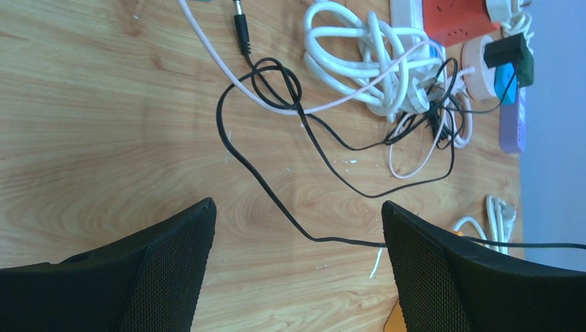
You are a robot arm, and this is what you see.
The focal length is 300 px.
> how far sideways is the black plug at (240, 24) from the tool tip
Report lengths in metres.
0.041 metres left.
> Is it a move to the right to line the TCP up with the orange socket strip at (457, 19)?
Yep.
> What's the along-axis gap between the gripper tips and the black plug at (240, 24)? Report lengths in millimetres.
Roughly 124 millimetres.
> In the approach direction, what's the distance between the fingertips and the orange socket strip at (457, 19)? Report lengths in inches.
Roughly 9.4 inches.
